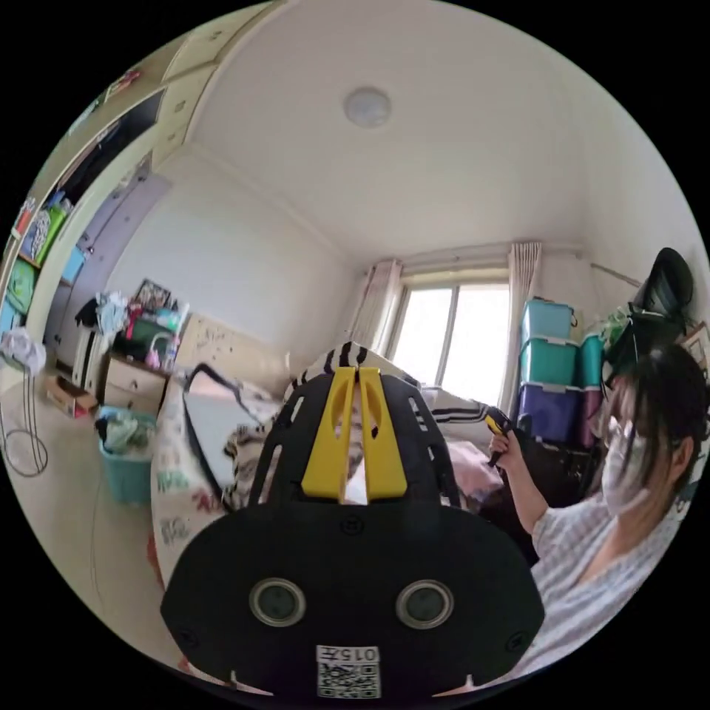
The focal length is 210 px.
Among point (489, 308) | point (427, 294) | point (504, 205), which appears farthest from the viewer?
point (427, 294)

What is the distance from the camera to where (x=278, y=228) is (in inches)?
89.32

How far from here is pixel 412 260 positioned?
9.295 ft

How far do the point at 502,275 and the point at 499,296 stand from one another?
275 millimetres

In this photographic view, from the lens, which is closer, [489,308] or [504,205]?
[504,205]

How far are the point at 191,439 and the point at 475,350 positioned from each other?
2.530 meters

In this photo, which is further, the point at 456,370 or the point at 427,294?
the point at 427,294

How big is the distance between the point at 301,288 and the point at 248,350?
1133mm

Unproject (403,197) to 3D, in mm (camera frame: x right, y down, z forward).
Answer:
(474, -1812, 1830)

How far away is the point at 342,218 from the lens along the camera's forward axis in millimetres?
2356

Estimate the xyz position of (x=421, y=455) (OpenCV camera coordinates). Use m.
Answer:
(0.022, 0.034, 0.070)

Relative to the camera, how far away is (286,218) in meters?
2.315

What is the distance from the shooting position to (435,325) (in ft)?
8.421

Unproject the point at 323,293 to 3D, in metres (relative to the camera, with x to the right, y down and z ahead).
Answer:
(-0.555, -1.031, 3.008)

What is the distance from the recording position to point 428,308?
8.920 ft

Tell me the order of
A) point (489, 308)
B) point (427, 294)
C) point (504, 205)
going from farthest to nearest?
point (427, 294), point (489, 308), point (504, 205)

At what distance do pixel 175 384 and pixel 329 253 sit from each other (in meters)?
2.728

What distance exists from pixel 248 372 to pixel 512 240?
11.472 ft

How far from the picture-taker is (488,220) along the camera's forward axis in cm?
173.2

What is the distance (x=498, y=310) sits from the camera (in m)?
2.093

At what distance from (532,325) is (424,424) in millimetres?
1656

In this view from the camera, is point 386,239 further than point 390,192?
Yes

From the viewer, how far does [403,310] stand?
2.930 meters
